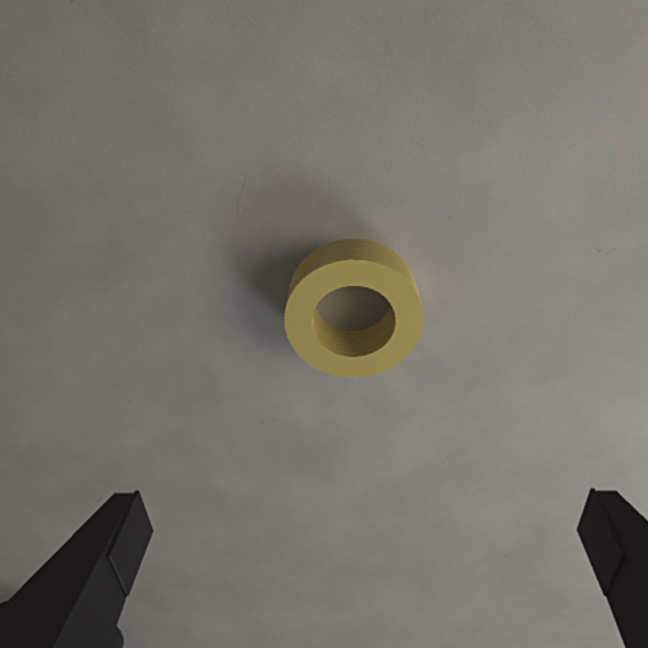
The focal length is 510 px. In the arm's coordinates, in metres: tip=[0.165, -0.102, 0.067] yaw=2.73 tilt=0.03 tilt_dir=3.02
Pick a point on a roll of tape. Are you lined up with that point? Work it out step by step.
Roll of tape: pixel (357, 344)
Spot straight below the gripper: (354, 308)
Gap right in the picture ≈ 0.002 m
Gap up in the picture ≈ -0.011 m
Picture right, in the arm's axes = (cos(yaw), sin(yaw)) = (cos(2.73), sin(2.73)) = (-0.916, 0.400)
Picture up, in the arm's axes = (-sin(yaw), cos(yaw)) = (-0.400, -0.916)
Move = gap right × picture right + gap up × picture up = 0.002 × (-0.916, 0.400) + (-0.011) × (-0.400, -0.916) = (0.003, 0.011) m
Target = tip + move = (0.165, -0.102) + (0.003, 0.011) = (0.168, -0.091) m
Length of the move = √(0.003² + 0.011²) = 0.011 m
Lined up (within 0.02 m)? 0.011 < 0.02, so yes
